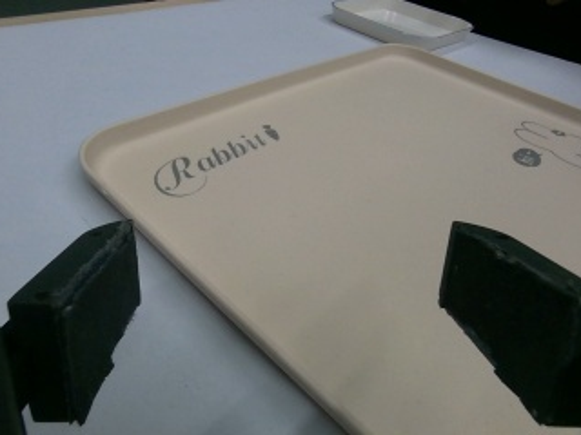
**Based on this photo, what's the distance between the surface at (427, 149) and the surface at (316, 294) in centimeters? Roughly is fine.**
17 cm

**Which is more close to camera, the surface at (271, 321) or the surface at (423, 289)?**
the surface at (271, 321)

**Estimate depth: the surface at (316, 294). Give it in centimeters. Roughly is fine.**
18 cm

**Estimate depth: the surface at (142, 107). Give it in centimeters. Roughly is fine.**
28 cm

**Taking depth into account, what's the distance between the surface at (142, 107) and the surface at (282, 131) in centimeters? Roughly is fine.**
11 cm

**Relative to the camera, is the surface at (206, 55) nearer than the surface at (282, 131)? Write 1 for yes and 0 for no.**
0

**What's the camera's distance to the surface at (427, 149) in centimeters? Roughly is fine.**
30 cm

**Measure the straight-line distance from the surface at (423, 289) to the surface at (206, 55). Give it in centimeters. Roughly is fine.**
30 cm

